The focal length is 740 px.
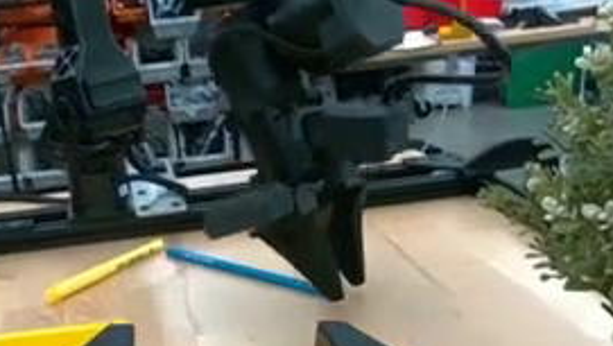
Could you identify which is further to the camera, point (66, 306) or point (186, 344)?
point (66, 306)

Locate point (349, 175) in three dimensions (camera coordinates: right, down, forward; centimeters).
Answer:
(2.7, 0.2, 53.5)

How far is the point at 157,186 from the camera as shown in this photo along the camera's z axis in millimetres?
719

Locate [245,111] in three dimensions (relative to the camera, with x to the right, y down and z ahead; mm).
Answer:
(-44, -42, 511)

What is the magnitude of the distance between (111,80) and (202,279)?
19.7cm

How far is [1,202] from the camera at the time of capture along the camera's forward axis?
2.569 feet

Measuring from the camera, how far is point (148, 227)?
677 millimetres

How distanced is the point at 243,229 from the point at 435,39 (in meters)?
2.12

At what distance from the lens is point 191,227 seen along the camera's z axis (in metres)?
0.69

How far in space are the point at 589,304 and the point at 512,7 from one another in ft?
7.81

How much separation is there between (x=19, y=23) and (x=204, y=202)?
5.530 feet

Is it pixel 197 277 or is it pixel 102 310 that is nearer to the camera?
pixel 102 310

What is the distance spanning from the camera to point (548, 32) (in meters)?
2.61

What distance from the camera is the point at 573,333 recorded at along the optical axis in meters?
0.49

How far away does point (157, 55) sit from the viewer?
87.32 inches

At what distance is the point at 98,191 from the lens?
668 mm

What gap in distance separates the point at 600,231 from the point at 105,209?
0.48m

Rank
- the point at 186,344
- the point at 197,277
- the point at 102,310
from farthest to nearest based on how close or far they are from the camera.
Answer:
1. the point at 197,277
2. the point at 102,310
3. the point at 186,344

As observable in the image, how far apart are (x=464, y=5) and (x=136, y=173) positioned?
2.13m

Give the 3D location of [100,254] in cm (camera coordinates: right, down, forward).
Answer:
(-18.7, 7.3, 63.7)

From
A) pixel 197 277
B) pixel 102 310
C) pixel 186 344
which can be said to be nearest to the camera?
pixel 186 344

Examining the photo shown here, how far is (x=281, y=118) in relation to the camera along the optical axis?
50.4cm

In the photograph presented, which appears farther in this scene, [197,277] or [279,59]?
[197,277]
